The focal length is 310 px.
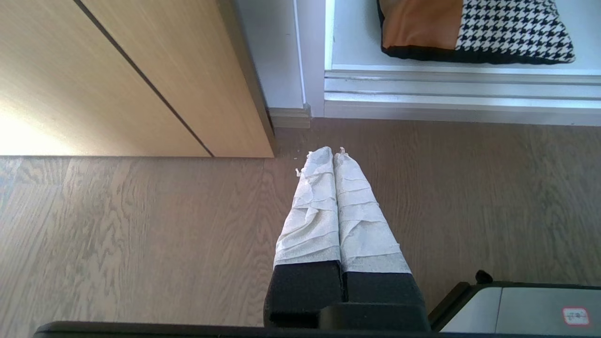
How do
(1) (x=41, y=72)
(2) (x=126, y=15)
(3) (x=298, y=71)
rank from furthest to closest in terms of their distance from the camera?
1. (3) (x=298, y=71)
2. (1) (x=41, y=72)
3. (2) (x=126, y=15)

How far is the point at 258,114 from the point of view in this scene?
566 mm

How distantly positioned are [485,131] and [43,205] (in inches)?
45.35

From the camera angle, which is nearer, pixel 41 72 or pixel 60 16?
pixel 60 16

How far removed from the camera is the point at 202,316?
664 millimetres

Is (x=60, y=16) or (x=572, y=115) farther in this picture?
(x=572, y=115)

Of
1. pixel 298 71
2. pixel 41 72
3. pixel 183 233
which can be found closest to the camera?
pixel 41 72

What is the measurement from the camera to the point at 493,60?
706 millimetres

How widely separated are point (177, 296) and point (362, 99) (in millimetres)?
633

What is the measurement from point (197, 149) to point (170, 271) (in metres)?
0.287

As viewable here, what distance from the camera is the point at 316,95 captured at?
73.1cm

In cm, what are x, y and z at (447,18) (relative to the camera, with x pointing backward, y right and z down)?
(-68.0, 32.3, -34.8)

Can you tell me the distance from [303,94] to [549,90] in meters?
0.601

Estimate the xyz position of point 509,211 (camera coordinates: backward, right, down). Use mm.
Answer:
(-728, 494, 89)

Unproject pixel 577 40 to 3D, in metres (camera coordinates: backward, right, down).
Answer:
(-0.772, 0.691, -0.337)

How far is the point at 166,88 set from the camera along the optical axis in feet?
1.607

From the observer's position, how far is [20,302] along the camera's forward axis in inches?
27.34

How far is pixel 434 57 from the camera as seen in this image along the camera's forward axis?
0.726 meters

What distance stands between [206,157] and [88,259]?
0.363 meters

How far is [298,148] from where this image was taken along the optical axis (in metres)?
0.799

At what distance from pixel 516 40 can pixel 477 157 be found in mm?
276

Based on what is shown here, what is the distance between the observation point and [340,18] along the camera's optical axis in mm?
858
